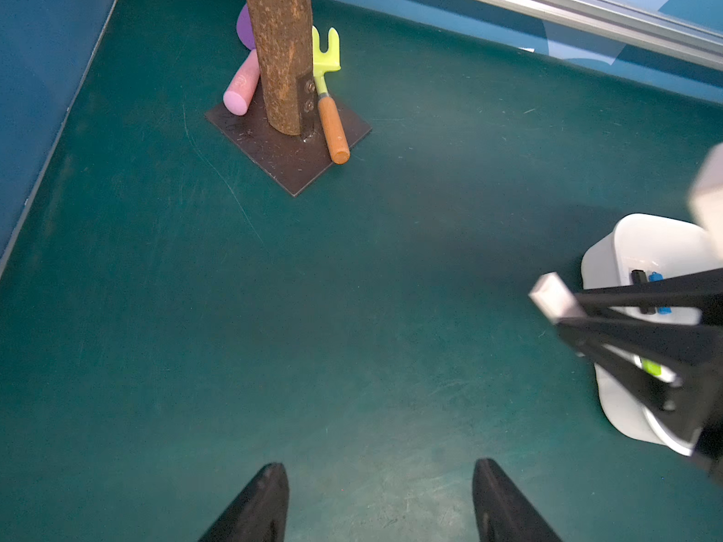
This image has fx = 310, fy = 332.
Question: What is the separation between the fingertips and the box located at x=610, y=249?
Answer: about 36.7 cm

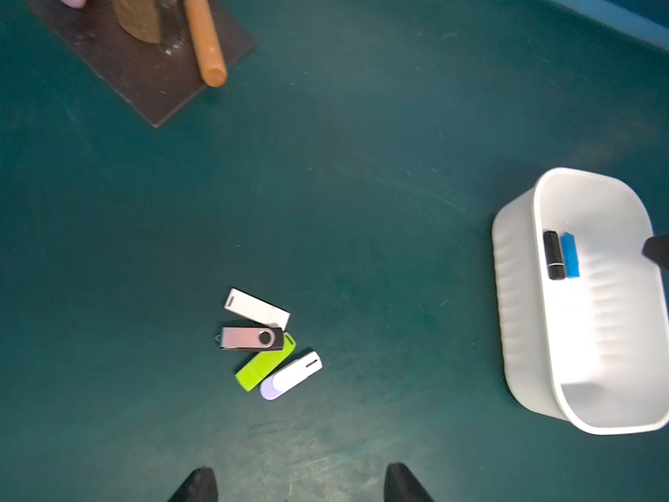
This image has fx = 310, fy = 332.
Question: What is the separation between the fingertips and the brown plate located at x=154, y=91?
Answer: about 31.1 cm

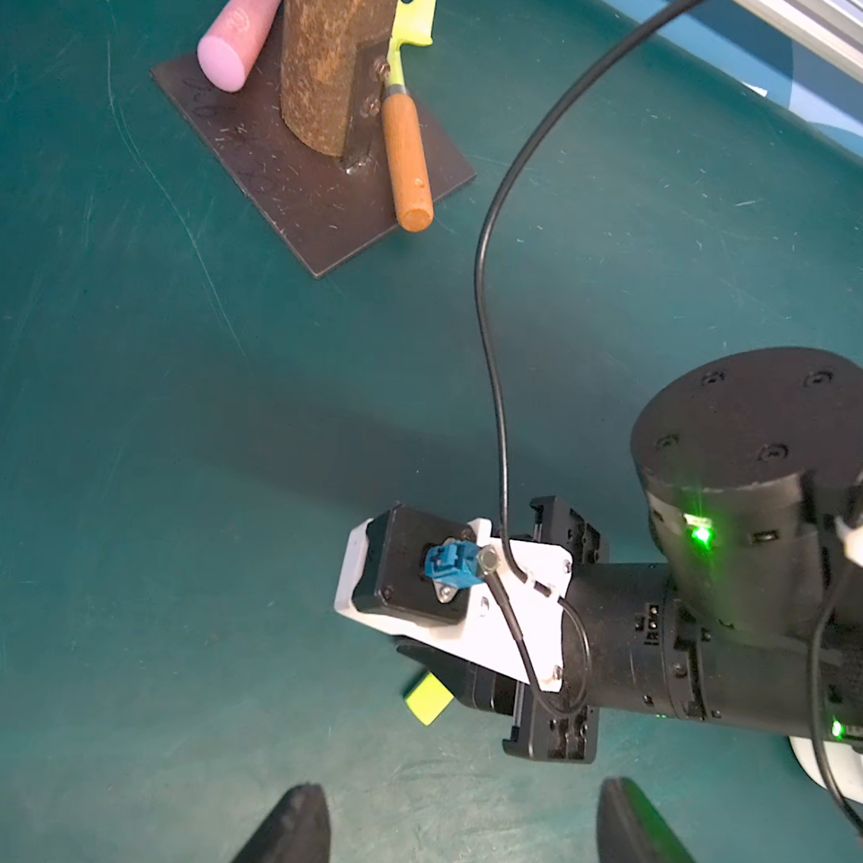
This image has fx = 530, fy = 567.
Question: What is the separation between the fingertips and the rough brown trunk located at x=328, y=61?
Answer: about 30.7 cm

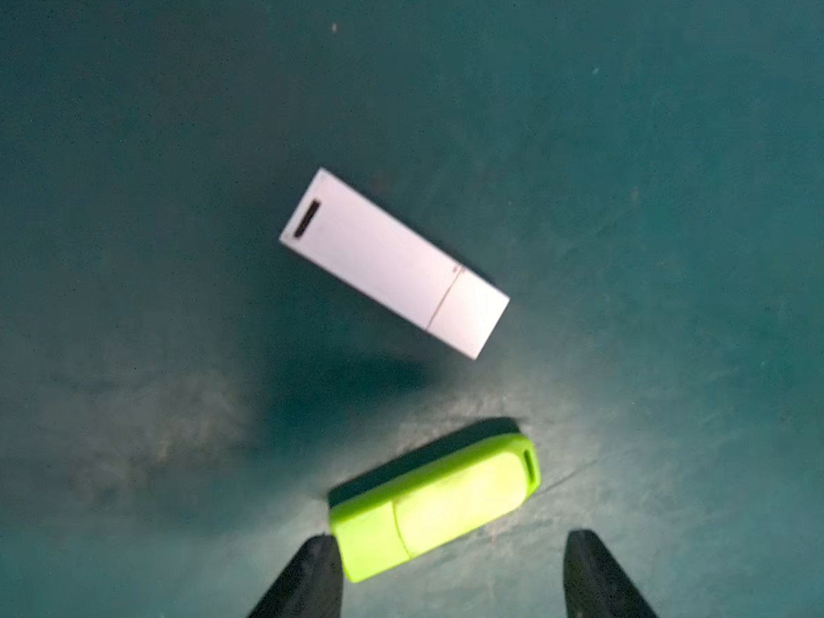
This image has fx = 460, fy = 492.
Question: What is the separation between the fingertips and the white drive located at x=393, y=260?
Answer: about 5.6 cm

